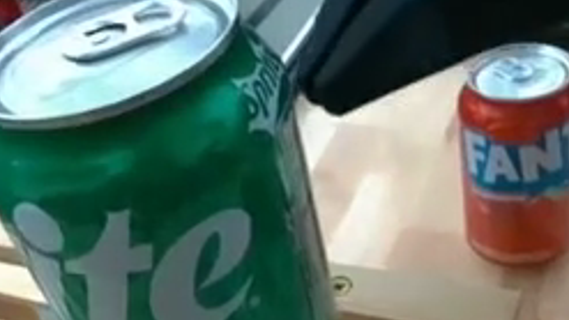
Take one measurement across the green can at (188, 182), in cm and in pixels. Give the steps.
True size ≈ 5.8 cm
Opposite edges: (36, 276), (293, 119)
Size in the image = √((293 - 36)² + (276 - 119)²) = 301 px
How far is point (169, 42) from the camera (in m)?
0.135
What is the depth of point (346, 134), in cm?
59.6
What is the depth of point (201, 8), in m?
0.142
